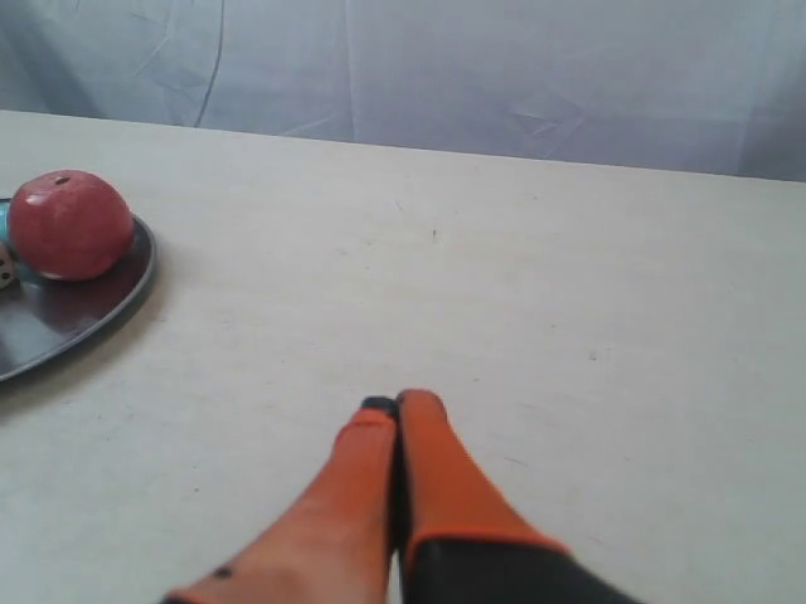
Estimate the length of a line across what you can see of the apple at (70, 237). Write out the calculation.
Actual size ≈ 8.0 cm
Edge pixels: (70, 170), (70, 279)
Apparent size = 279 − 170 = 109 px
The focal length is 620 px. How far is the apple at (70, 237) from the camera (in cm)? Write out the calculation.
Distance = focal length × actual size / apparent size = 620 × 8.0 / 109 = 45.5 cm
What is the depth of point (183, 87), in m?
0.882
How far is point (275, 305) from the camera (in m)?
0.449
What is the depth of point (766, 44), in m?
0.640
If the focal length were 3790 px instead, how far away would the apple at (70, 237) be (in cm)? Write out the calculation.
Distance = focal length × actual size / apparent size = 3790 × 8.0 / 109 = 278.2 cm
